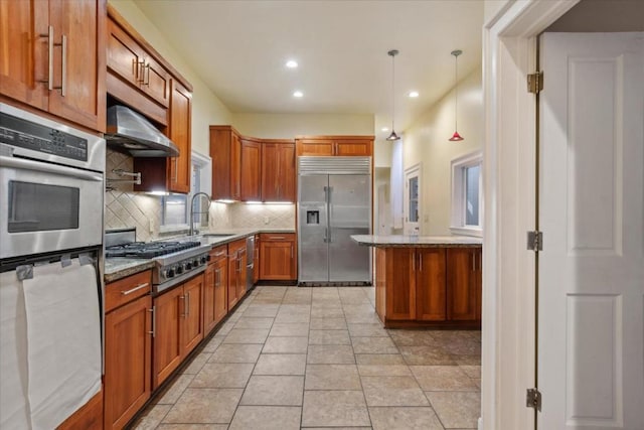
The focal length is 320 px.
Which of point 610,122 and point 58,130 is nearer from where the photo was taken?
point 58,130

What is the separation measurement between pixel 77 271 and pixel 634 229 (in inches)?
95.4

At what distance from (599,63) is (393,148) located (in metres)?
7.09

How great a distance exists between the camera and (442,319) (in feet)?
11.2

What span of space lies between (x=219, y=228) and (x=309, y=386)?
344cm

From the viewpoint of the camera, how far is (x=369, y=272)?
535 cm

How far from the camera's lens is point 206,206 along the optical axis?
471 cm

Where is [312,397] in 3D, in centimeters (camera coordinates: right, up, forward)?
(-6, -120, 214)

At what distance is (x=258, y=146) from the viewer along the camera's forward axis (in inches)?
219

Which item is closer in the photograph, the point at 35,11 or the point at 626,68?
the point at 35,11

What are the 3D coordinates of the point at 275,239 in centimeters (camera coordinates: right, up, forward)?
(-78, -40, 543)

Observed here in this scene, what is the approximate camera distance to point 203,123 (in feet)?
15.2

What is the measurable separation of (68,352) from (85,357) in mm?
109

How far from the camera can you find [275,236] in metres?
5.43

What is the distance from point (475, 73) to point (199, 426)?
15.0 ft

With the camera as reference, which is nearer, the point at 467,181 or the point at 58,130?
the point at 58,130

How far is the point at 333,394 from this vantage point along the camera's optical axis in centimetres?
217

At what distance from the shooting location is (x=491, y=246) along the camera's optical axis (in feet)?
5.21

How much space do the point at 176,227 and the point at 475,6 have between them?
3743 millimetres

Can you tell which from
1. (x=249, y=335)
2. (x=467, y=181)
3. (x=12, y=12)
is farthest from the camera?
(x=467, y=181)

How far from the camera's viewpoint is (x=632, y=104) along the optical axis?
58.1 inches

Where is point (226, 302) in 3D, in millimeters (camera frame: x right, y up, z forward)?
(-1043, -960, 3561)

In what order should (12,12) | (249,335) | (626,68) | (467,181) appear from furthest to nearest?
(467,181)
(249,335)
(626,68)
(12,12)
